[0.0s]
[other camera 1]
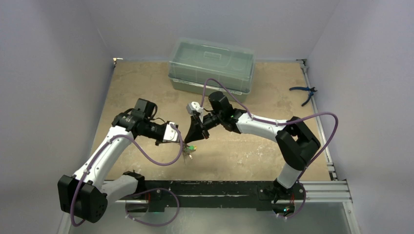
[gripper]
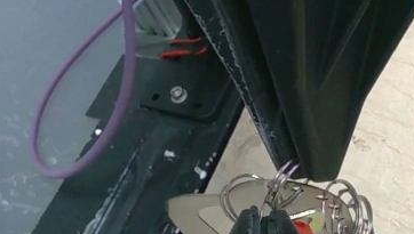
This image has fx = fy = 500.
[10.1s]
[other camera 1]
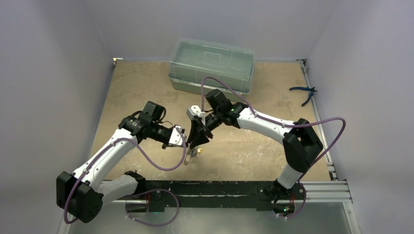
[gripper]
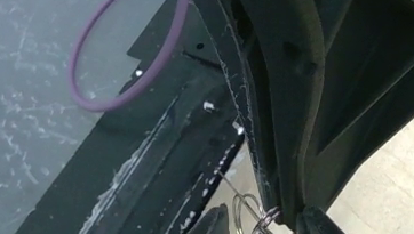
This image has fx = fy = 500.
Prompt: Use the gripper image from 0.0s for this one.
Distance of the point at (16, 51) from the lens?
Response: 51.1 centimeters

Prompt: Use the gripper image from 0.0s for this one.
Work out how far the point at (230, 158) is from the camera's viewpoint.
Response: 35.9 centimeters

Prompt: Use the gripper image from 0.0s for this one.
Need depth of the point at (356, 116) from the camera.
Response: 15.0 centimeters

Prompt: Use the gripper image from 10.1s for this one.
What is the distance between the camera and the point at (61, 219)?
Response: 36.5 centimeters

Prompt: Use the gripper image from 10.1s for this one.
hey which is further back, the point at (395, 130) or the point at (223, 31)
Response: The point at (395, 130)

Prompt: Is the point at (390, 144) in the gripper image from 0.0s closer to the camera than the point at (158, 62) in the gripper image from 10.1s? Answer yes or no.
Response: Yes

